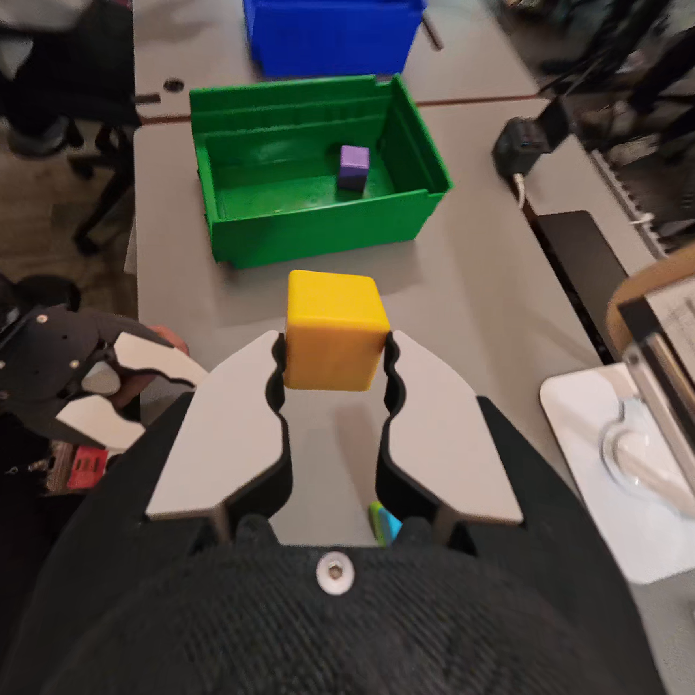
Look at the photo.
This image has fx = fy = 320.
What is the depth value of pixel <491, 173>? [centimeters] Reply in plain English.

It's roughly 55.0 centimeters from the lens.

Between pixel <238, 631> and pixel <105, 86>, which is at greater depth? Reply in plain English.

Pixel <105, 86> is the more distant one.

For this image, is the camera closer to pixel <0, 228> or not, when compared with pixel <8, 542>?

Nope

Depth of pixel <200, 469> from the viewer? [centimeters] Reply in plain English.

Close to 6.9 centimeters.

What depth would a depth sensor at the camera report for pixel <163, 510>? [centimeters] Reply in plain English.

Approximately 6.1 centimeters.

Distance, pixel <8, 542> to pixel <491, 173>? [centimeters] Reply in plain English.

The distance is about 78.3 centimeters.

